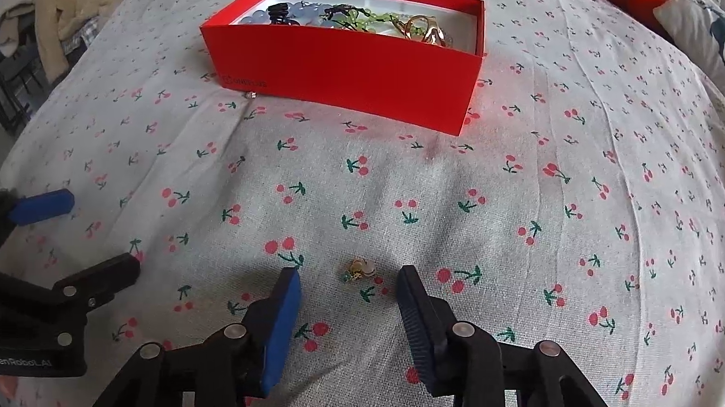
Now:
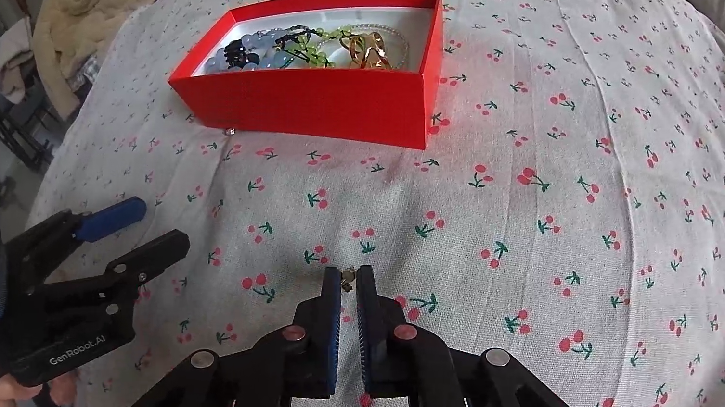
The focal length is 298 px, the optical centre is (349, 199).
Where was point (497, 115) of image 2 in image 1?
[520, 117]
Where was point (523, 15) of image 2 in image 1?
[537, 41]
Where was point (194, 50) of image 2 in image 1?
[228, 7]
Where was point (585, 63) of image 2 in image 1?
[592, 89]
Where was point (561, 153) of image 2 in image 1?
[576, 156]
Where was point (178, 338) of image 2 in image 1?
[175, 306]
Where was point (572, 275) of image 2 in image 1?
[594, 258]
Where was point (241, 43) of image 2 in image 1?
[286, 6]
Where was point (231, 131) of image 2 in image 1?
[253, 94]
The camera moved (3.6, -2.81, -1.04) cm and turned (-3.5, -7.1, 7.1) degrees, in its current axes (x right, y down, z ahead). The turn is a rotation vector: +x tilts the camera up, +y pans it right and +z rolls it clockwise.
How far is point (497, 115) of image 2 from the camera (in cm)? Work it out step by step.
Match in image 1: (520, 117)
Lens distortion: too large to triangulate
Depth by eye: about 16.2 cm
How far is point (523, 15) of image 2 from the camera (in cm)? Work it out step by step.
Match in image 1: (537, 41)
Lens distortion: too large to triangulate
Depth by eye: about 20.9 cm
